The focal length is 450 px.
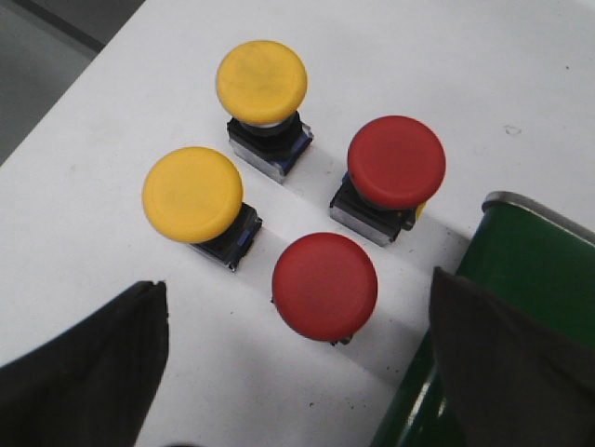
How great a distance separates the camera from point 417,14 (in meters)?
0.28

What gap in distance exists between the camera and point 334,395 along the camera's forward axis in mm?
220

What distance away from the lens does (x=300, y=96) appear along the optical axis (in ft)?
0.61

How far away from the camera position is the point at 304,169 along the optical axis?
25.5 centimetres

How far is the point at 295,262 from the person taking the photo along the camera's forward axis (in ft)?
0.54

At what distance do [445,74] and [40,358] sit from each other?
257 millimetres

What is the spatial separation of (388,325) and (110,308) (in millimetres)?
167

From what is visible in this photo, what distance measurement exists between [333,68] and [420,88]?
0.173ft

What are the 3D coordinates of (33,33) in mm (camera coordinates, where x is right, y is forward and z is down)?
(-669, 1163, -429)

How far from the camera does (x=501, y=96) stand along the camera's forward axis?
268mm

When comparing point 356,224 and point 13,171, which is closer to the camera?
point 356,224

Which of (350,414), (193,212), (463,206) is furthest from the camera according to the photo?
(463,206)

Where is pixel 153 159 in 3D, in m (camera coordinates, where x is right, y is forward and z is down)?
(-0.081, 0.257, -0.024)

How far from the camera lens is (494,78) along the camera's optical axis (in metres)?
0.27

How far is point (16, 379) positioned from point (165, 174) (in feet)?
0.38

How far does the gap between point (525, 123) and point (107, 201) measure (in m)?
0.24

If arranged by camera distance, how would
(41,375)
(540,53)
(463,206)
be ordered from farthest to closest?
(540,53)
(463,206)
(41,375)

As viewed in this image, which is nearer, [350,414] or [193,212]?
[193,212]

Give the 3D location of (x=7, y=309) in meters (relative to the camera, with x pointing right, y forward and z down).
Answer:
(-0.147, 0.233, 0.054)

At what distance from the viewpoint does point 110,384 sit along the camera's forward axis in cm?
8.1

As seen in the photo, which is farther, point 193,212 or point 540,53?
point 540,53

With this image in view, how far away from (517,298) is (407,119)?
7.8cm

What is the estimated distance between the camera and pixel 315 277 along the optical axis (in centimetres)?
16.2
